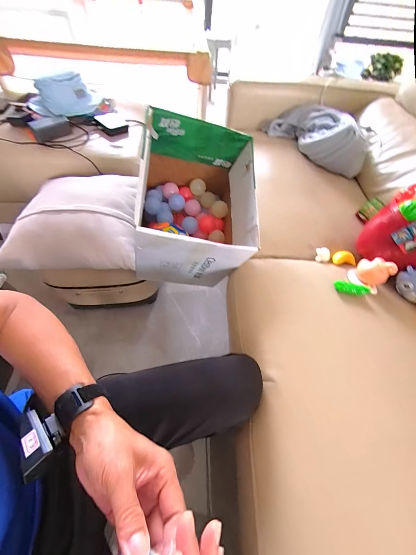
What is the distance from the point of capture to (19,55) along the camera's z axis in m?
1.016

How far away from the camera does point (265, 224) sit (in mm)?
666

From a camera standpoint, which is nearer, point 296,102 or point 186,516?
point 186,516

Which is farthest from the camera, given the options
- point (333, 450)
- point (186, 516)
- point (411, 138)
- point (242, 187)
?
point (411, 138)

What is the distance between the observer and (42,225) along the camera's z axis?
2.224 feet

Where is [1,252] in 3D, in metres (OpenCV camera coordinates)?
(-0.589, -0.072, 0.668)

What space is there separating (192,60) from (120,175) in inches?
30.60

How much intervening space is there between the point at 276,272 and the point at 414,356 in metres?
0.340

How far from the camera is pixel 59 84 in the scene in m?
0.840

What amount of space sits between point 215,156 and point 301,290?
1.516 feet

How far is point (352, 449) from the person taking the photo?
43.8 centimetres

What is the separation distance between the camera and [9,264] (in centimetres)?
68.6

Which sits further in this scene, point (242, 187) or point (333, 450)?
point (242, 187)

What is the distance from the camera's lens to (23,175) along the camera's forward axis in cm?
91.8

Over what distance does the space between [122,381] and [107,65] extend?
1393 millimetres

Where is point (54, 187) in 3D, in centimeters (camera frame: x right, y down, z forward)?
(-52.0, -30.2, 79.2)

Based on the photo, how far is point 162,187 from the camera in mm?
809

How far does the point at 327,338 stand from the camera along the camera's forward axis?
52.3 centimetres

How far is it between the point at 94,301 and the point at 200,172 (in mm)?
623

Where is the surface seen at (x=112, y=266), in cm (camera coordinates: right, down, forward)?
(-28.3, -3.3, 69.5)

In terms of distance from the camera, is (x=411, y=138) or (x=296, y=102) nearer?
(x=411, y=138)

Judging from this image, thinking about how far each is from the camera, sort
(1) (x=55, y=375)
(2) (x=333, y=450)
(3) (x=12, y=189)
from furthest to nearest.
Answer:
(3) (x=12, y=189) > (2) (x=333, y=450) > (1) (x=55, y=375)

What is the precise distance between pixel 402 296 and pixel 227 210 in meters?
0.547
